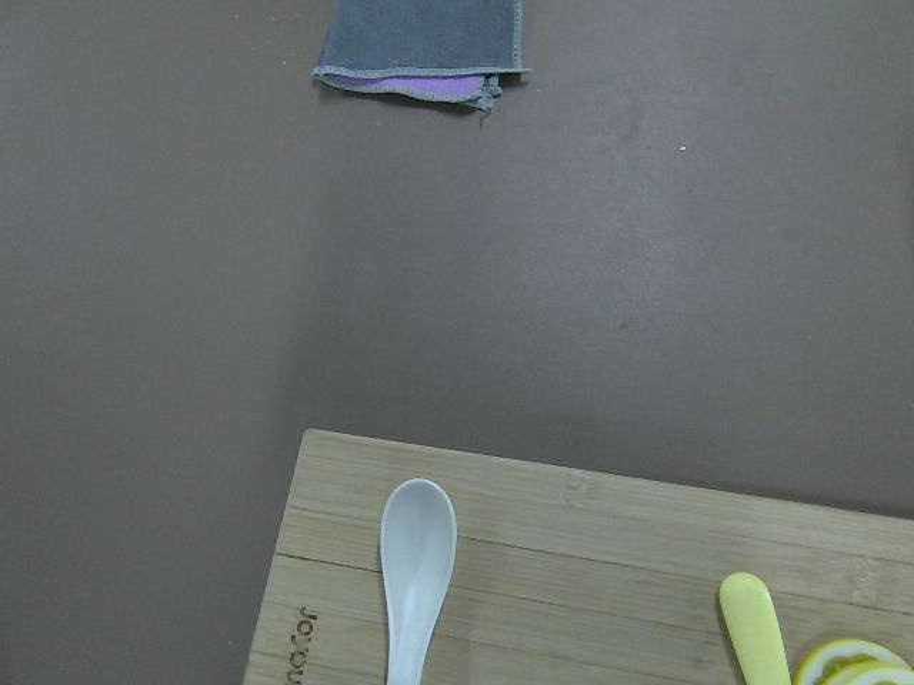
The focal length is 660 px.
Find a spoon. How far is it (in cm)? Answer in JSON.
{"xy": [417, 521], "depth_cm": 31.2}
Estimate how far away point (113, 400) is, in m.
0.374
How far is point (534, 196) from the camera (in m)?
0.401
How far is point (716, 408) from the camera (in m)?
0.350
